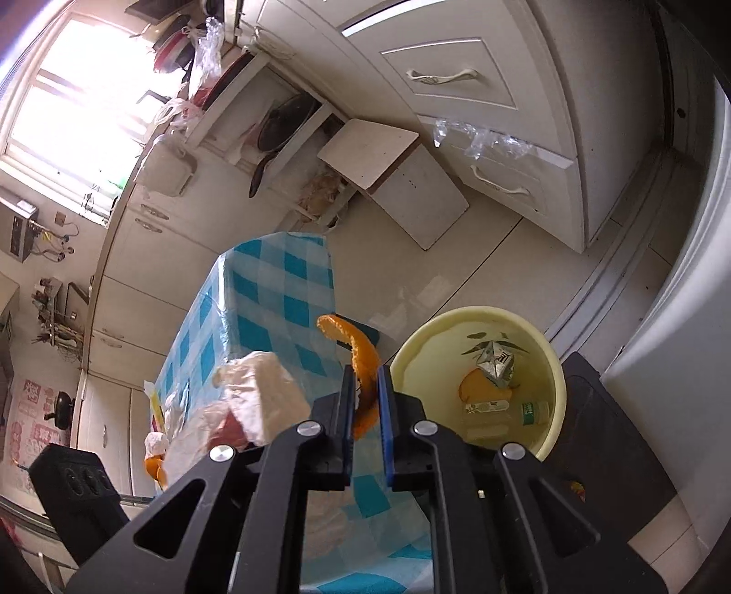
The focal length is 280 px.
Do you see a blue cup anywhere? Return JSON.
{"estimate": false}
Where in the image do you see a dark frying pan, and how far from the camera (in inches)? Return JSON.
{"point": [286, 126], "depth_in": 29.7}
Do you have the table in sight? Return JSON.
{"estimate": true}
